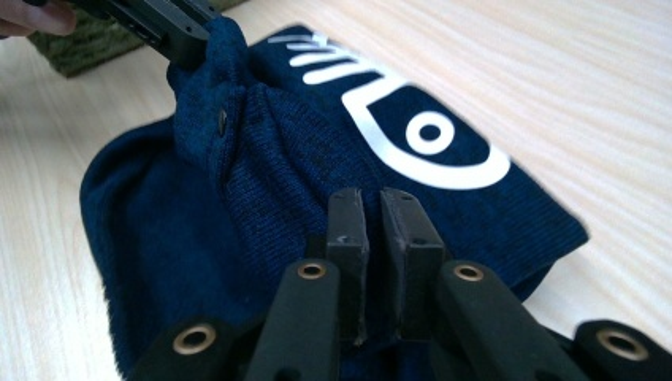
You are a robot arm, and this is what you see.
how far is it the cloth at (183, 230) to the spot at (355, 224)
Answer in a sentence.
The cloth at (183, 230) and the spot at (355, 224) are 12.6 centimeters apart.

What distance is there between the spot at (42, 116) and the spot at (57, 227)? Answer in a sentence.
As the crow flies, the spot at (42, 116) to the spot at (57, 227) is 11.1 centimeters.

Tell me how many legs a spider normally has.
A spider normally has eight legs.

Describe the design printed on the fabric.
A white fish skeleton

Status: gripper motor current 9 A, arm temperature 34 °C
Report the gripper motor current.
9 A

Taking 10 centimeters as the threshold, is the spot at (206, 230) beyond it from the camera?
Yes.

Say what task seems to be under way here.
Handling or folding fabric

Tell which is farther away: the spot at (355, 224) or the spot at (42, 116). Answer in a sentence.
Looking at the spot at (355, 224) and the spot at (42, 116), the one further back is the spot at (42, 116).

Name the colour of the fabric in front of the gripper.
Dark blue

